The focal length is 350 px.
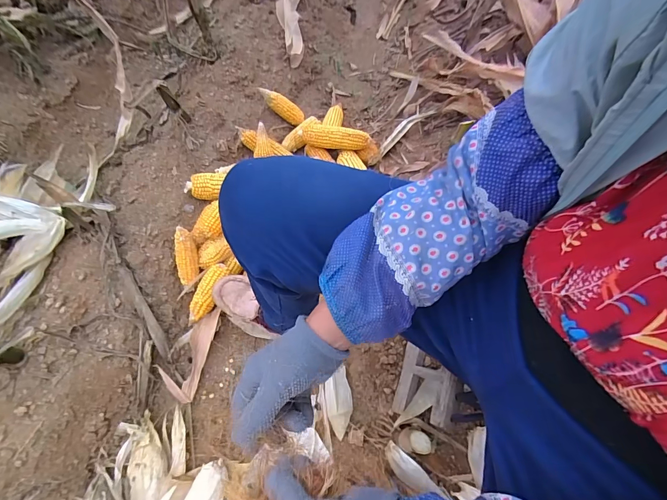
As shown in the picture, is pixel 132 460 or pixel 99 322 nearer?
pixel 132 460

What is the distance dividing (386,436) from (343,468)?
3.45 inches

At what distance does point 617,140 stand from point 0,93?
4.575 ft

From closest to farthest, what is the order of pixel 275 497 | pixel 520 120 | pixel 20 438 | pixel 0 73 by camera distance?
pixel 520 120 < pixel 275 497 < pixel 20 438 < pixel 0 73

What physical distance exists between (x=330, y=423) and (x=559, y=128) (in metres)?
0.576

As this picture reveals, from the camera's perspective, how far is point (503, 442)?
299 millimetres

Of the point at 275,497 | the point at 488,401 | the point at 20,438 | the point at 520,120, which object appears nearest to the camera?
the point at 520,120

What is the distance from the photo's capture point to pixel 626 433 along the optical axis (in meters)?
0.251

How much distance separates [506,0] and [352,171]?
3.408 ft

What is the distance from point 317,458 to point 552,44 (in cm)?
63.0

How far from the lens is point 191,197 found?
0.788 metres

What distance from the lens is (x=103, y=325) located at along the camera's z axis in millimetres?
657

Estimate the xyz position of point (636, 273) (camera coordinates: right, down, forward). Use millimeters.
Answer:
(149, 12, 180)

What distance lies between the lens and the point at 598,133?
0.560ft

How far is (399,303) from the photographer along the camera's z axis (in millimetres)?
321

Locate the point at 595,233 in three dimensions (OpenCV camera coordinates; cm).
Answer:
(14.3, -0.9, 19.8)

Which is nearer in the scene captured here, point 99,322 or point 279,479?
point 279,479

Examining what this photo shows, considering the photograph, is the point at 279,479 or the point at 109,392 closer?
the point at 279,479

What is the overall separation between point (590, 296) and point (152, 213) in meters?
0.795

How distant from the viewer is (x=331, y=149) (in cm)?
93.1

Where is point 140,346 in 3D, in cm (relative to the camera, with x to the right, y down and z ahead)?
(-38.1, 19.1, 66.0)

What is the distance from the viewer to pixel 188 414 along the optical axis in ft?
2.174

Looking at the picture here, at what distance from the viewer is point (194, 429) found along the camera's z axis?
0.650 metres
